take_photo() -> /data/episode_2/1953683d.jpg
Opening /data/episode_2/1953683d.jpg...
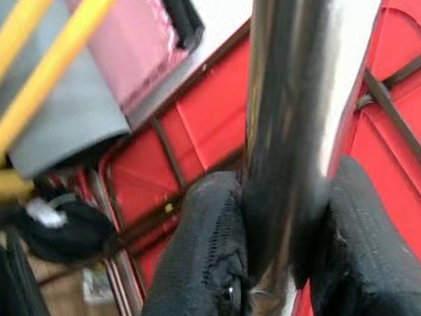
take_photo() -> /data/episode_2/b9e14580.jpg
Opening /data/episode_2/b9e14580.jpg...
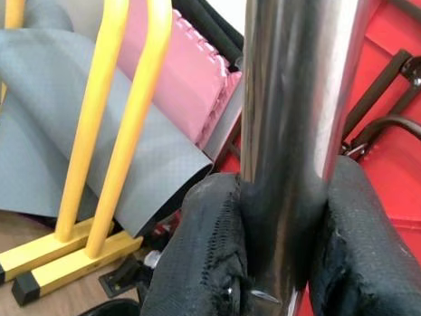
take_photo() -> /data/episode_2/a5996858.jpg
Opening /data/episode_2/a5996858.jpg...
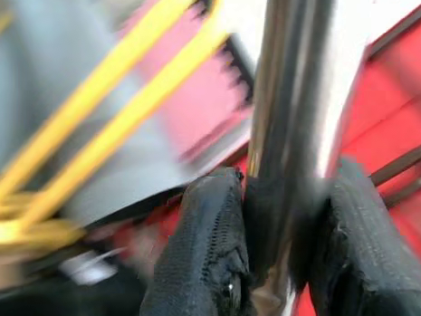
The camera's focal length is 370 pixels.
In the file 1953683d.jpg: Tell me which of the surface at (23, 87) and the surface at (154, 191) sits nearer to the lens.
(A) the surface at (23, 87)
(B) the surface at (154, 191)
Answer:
A
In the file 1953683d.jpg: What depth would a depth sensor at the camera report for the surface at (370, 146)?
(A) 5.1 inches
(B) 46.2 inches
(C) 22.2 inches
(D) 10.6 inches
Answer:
C
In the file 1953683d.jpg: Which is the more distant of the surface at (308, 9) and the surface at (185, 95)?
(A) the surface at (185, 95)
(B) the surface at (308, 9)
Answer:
A
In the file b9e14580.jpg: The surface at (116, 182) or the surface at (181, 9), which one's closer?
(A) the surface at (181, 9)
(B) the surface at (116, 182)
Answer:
B
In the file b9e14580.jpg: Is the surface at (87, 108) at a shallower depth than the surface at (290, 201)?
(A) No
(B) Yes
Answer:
A
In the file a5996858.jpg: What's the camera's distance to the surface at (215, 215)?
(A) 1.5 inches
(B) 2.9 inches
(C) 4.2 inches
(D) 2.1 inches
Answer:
B
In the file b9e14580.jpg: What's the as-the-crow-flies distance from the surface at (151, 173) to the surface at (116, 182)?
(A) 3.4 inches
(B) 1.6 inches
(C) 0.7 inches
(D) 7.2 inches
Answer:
A
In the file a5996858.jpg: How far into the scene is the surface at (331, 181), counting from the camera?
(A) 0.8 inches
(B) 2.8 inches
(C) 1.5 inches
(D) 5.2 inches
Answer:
B
